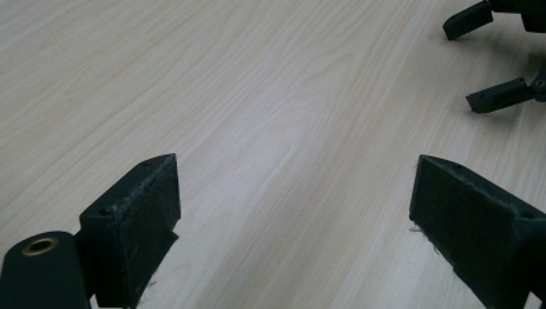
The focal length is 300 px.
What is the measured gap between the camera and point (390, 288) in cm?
19.7

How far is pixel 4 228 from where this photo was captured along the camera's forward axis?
203 mm

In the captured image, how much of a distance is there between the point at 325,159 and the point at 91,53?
0.804ft

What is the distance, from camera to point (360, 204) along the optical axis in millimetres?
225

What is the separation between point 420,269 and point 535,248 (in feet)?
0.52

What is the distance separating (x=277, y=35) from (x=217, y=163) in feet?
0.52

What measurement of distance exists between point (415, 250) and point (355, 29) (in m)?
0.23

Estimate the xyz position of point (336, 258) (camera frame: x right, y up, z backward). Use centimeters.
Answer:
(4.3, -7.1, -20.5)

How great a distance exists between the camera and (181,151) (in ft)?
0.78

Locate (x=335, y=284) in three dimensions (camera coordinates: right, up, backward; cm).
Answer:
(4.1, -8.6, -19.7)

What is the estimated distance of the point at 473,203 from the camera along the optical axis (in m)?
0.07

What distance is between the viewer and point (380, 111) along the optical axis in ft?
0.89

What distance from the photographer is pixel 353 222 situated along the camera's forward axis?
0.715 feet

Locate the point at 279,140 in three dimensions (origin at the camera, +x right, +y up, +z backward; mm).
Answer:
(6, 12, -249)

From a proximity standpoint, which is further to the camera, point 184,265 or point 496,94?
point 496,94

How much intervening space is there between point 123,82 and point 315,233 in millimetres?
215

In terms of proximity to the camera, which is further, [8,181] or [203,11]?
[203,11]

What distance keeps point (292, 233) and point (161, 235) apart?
0.14 meters

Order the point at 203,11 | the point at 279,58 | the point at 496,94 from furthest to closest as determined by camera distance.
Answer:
the point at 203,11 → the point at 279,58 → the point at 496,94

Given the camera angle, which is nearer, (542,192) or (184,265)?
(184,265)

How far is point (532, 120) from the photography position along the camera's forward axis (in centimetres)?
27.1

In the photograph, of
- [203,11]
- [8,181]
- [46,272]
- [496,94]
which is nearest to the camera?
[46,272]

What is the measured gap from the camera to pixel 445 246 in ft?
0.27
